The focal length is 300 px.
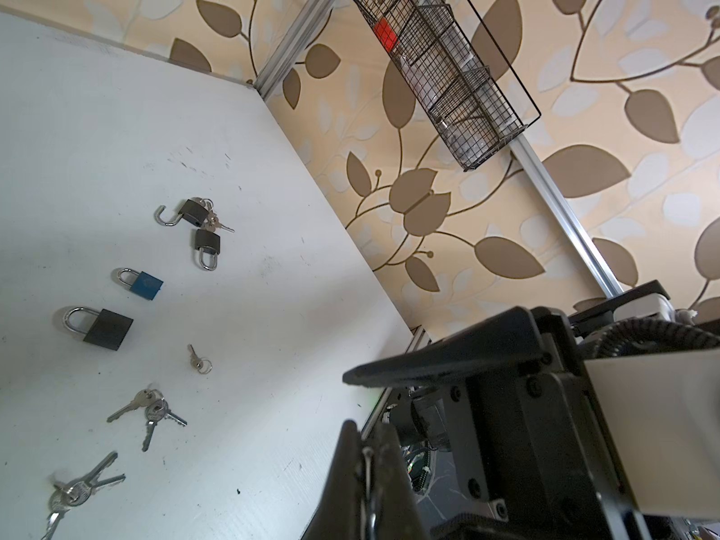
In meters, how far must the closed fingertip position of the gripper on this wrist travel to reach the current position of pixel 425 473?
0.54

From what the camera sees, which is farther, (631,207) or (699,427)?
(631,207)

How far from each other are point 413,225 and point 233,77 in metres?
0.55

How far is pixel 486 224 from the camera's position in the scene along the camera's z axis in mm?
676

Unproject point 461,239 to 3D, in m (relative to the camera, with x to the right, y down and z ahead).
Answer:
(0.244, -0.067, 0.710)

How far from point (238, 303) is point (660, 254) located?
2.487 ft

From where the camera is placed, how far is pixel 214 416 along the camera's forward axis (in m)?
0.34

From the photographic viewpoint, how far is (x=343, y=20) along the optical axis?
70.2 centimetres

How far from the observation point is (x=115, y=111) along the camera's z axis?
443mm

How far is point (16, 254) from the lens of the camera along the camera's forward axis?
292 mm

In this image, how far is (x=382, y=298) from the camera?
726 mm

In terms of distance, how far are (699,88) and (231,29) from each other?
865 mm

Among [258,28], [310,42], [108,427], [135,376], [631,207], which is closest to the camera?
[108,427]

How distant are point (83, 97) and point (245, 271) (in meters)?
0.30

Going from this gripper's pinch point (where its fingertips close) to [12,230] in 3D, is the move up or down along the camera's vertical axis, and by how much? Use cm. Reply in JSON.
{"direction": "up", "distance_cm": 8.6}

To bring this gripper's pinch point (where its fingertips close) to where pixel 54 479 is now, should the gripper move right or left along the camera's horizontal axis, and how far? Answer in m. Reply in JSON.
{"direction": "left", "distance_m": 0.240}

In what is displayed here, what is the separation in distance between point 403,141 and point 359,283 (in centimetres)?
33.3

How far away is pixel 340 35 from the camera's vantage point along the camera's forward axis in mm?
713

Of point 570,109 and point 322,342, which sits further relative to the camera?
point 570,109

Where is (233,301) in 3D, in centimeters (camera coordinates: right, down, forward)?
(-17.7, 4.2, 43.2)

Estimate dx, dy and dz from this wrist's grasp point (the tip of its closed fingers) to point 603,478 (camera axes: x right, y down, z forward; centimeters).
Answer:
(8.2, 1.7, 0.7)

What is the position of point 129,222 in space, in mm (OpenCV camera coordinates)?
(-282, -54, 381)

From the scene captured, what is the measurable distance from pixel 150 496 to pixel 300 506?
16.3cm

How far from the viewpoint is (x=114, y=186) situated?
39.0 centimetres

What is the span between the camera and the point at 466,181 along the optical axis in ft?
2.21

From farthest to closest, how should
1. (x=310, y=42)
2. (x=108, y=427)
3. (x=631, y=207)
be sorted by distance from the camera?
(x=310, y=42) → (x=631, y=207) → (x=108, y=427)

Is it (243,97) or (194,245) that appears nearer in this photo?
(194,245)
